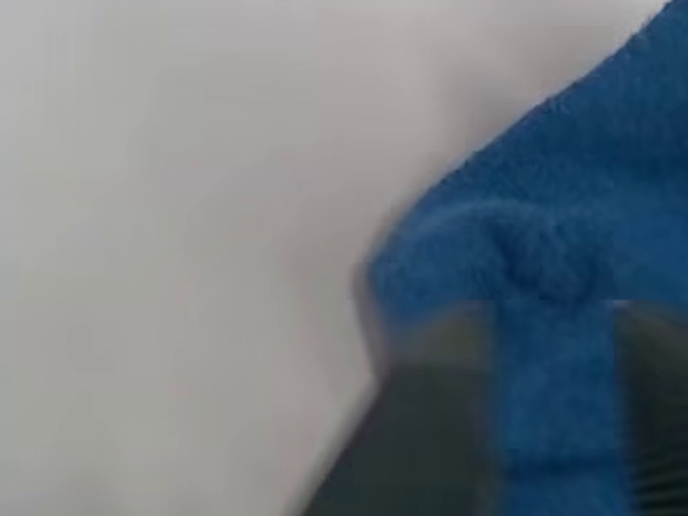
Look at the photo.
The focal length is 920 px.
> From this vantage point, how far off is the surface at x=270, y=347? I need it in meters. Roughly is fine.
0.18 m
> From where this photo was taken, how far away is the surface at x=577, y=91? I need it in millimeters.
193 mm
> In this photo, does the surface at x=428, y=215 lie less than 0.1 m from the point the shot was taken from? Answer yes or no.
no
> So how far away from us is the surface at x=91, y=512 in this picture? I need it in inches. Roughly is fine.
6 in
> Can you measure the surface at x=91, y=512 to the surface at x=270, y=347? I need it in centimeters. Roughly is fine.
4 cm
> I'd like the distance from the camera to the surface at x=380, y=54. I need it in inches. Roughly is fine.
10 in
